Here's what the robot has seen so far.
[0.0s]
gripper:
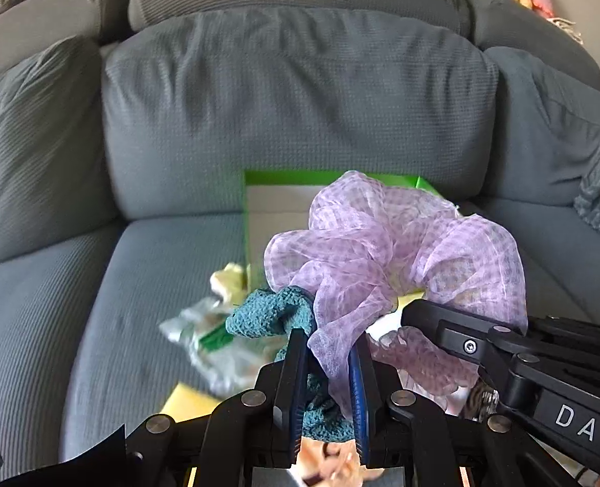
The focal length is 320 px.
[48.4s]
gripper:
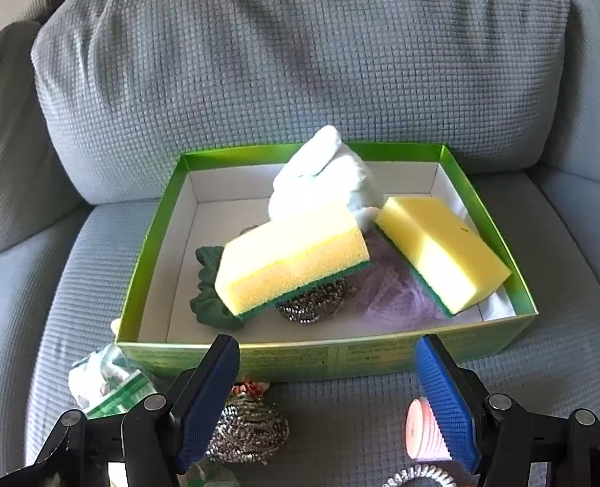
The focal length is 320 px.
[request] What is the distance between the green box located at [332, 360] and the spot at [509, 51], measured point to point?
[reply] Approximately 0.340 m.
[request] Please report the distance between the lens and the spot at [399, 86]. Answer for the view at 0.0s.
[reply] It's 0.408 m away.
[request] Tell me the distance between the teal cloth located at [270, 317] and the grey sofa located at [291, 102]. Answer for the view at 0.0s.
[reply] Roughly 0.349 m in a straight line.
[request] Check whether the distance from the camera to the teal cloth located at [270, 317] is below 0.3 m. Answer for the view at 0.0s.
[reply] yes
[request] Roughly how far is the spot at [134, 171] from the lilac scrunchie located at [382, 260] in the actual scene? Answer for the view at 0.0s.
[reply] That's roughly 0.419 m.
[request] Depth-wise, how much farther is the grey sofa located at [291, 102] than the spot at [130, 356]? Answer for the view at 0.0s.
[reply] 0.126 m, approximately.
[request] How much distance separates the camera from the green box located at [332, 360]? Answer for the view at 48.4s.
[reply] Close to 0.176 m.
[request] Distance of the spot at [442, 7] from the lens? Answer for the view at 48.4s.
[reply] 0.207 m.
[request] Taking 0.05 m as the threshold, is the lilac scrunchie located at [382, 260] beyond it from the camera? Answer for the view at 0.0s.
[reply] yes
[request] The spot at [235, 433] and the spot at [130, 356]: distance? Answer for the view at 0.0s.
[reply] That's roughly 0.264 m.
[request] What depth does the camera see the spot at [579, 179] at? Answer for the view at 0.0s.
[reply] It's about 0.527 m away.
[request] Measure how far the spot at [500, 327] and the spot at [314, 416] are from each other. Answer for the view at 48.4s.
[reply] It comes to 0.138 m.
